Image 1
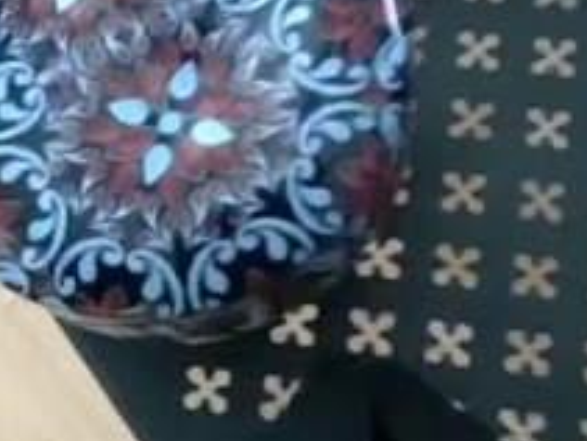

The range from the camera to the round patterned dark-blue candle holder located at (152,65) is 9.8 cm.
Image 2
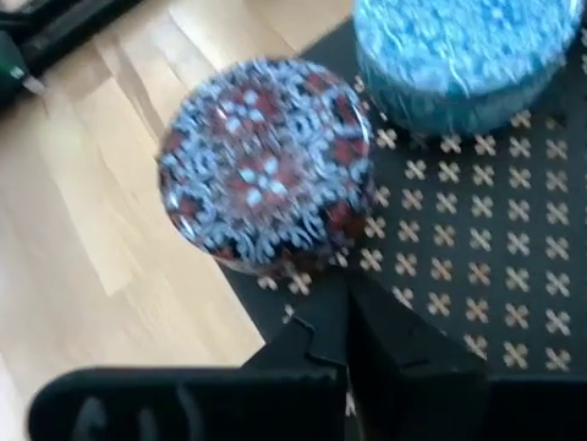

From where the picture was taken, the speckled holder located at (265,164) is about 10.3 cm away.
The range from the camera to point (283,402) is 3.4 cm.
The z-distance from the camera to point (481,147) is 13.3 cm.
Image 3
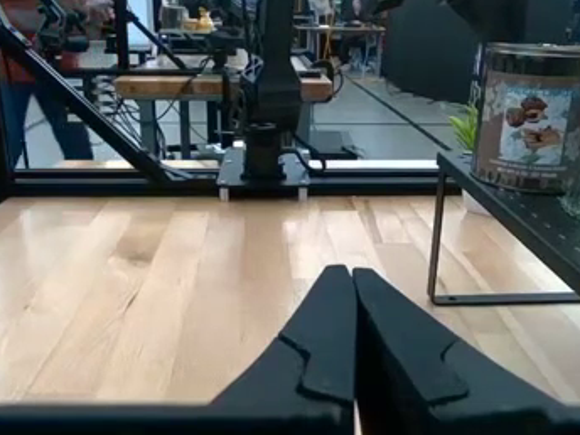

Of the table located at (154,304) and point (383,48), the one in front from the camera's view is the table located at (154,304).
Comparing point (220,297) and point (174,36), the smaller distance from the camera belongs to point (220,297).
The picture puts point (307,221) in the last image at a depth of 68.1 cm.
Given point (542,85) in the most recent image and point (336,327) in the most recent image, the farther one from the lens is point (542,85) in the most recent image.
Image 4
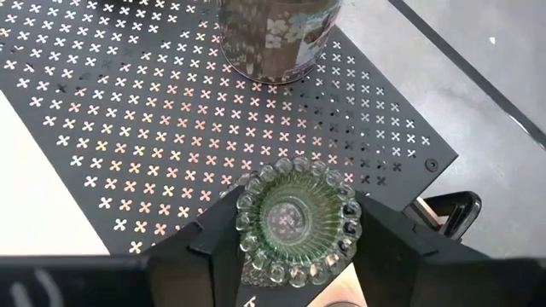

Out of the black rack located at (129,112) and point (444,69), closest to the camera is the black rack located at (129,112).
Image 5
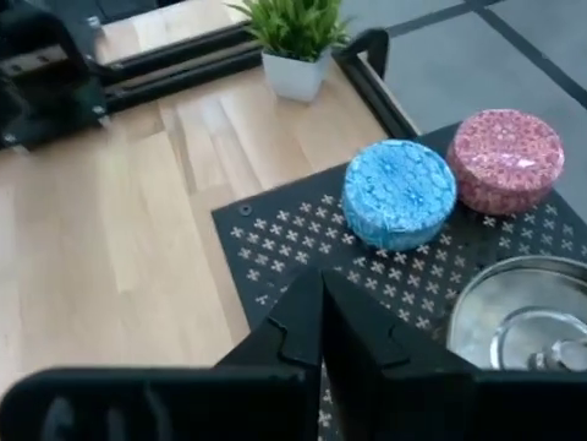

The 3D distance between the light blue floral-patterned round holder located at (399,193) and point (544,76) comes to 179.0 cm.
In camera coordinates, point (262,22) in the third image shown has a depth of 67.1 cm.
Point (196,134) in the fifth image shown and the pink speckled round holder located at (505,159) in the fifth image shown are 35.6 cm apart.
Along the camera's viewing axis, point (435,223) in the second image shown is 12.9 cm out.
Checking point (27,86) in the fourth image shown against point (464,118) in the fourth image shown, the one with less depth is point (27,86) in the fourth image shown.
